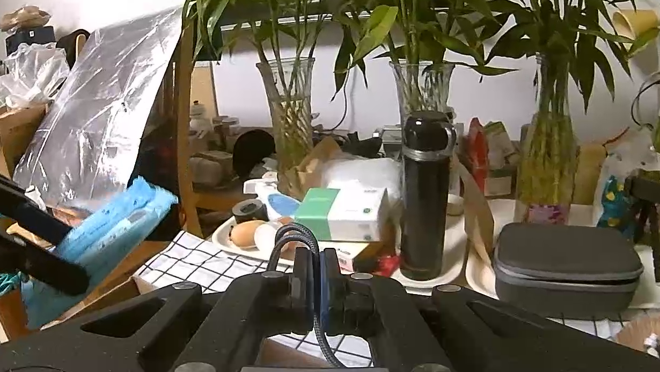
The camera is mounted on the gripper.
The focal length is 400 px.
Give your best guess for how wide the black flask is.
60 mm
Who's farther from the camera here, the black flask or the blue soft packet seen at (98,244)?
the black flask
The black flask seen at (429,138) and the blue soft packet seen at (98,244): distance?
400 mm
